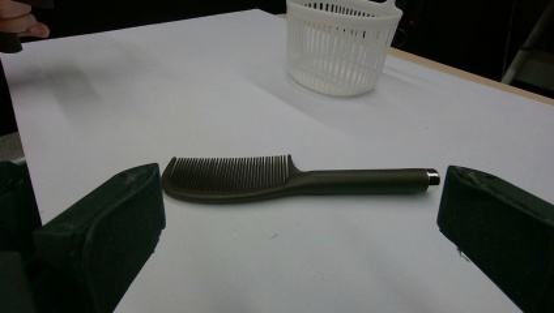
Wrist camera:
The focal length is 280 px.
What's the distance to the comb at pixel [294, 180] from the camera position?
approx. 22.1 centimetres
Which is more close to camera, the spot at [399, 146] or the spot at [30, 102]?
the spot at [399, 146]
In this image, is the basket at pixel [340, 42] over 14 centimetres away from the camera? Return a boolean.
true
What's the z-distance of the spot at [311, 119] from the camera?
approx. 31.1 centimetres
